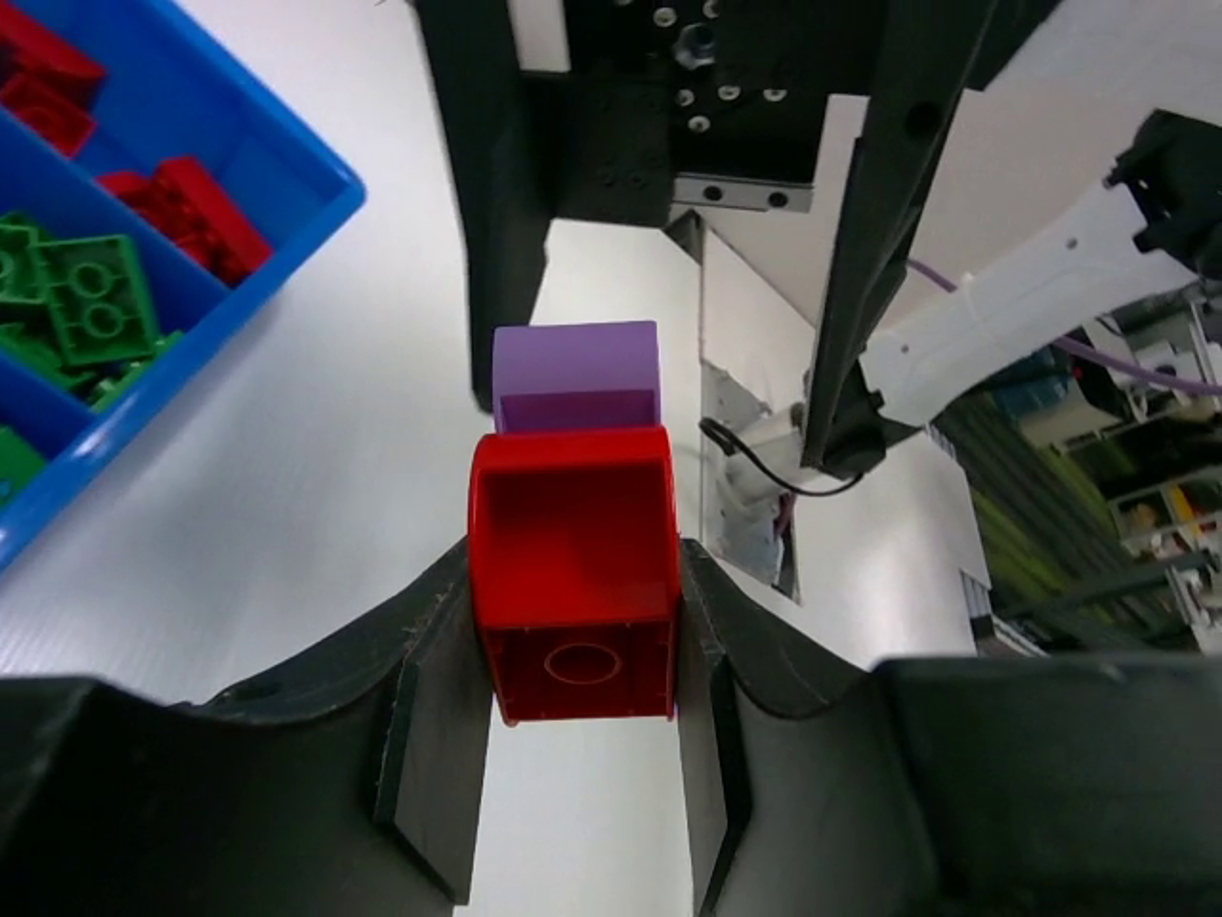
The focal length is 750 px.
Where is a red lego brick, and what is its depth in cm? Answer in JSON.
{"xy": [569, 514], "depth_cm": 12.5}
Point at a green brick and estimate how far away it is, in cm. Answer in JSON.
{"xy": [104, 319], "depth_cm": 30.1}
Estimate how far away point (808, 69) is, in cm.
18.8
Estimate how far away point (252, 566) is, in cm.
34.1
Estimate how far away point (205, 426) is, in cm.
35.0
